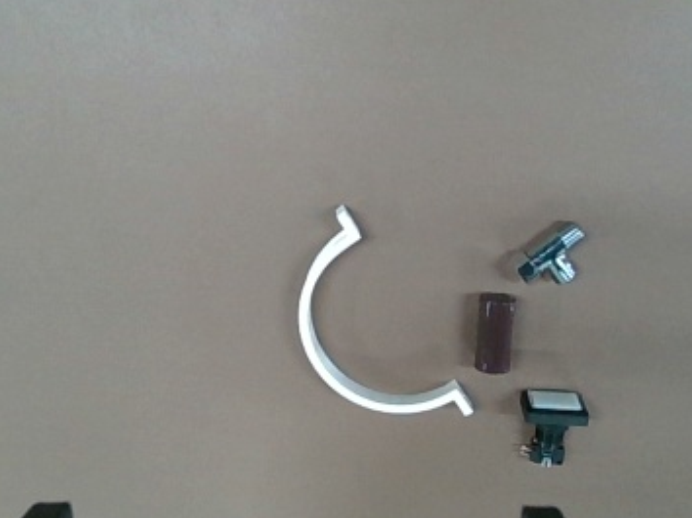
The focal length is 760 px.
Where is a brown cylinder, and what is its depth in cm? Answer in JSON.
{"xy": [497, 307], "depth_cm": 60.1}
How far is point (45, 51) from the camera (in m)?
0.602
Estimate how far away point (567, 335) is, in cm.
62.7
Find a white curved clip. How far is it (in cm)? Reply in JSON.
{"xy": [448, 391], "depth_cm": 62.6}
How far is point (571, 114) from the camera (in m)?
0.589
